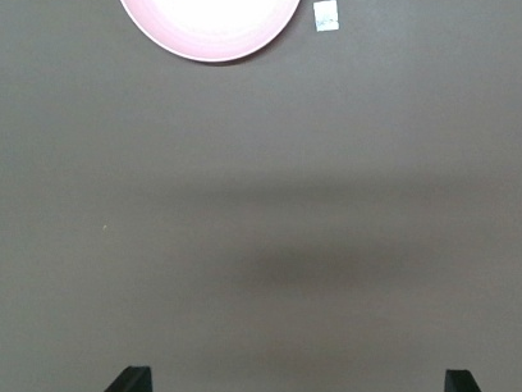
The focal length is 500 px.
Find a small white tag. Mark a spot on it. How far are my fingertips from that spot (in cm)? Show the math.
Where the fingertips would meet: pixel (300, 379), depth ~ 16.4 cm
Small white tag: pixel (325, 14), depth ~ 52.9 cm
Ahead = object depth - fingertip depth = 52.9 - 16.4 = 36.5 cm
Right of the fingertips ~ 0.4 cm
Down from the fingertips ~ -25.1 cm
Distance = sqrt(ahead**2 + right**2 + down**2) = sqrt(36.5**2 + 0.4**2 + (-25.1)**2) = 44.3 cm
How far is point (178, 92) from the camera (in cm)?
54.5
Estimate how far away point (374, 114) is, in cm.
55.1
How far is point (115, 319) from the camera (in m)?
0.602
